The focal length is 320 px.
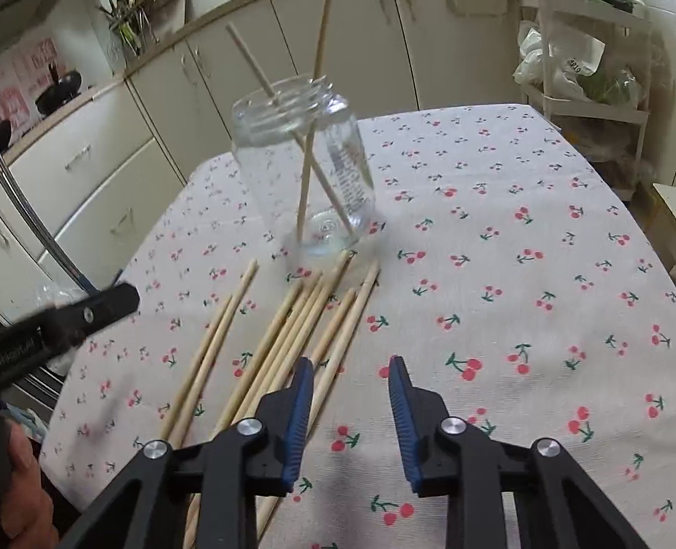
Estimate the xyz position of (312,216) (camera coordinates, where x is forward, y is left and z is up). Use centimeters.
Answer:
(20.6, 1.7, 3.8)

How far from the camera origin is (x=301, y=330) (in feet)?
0.60

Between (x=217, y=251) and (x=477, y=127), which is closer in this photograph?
(x=217, y=251)

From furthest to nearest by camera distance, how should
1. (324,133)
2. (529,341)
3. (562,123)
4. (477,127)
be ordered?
(562,123) → (477,127) → (324,133) → (529,341)

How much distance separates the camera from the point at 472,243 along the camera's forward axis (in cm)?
19.9

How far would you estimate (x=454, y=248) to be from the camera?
20.0 cm

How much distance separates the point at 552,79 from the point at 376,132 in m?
0.56

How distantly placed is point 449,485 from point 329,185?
16.6 centimetres

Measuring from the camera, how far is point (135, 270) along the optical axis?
1.002 feet

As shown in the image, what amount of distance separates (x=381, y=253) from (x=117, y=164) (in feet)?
4.28

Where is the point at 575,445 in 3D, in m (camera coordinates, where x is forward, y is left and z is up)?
(0.093, -0.104, -0.074)

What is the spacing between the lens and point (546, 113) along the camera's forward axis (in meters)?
0.59

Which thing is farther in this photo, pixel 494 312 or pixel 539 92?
pixel 539 92

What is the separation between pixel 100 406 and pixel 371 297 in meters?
0.23

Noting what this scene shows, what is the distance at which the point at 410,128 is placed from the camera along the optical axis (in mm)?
346

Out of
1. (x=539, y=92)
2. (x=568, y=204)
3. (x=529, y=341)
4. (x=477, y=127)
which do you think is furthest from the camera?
(x=539, y=92)

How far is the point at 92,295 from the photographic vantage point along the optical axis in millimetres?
123

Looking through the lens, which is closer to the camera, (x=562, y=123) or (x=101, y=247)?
(x=562, y=123)

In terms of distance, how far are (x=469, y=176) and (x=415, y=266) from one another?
0.12 meters

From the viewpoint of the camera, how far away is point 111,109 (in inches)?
36.25

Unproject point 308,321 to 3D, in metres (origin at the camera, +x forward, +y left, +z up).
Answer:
(0.188, 0.018, -0.028)

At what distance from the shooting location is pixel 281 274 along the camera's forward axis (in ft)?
0.76

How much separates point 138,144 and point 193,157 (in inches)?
10.93
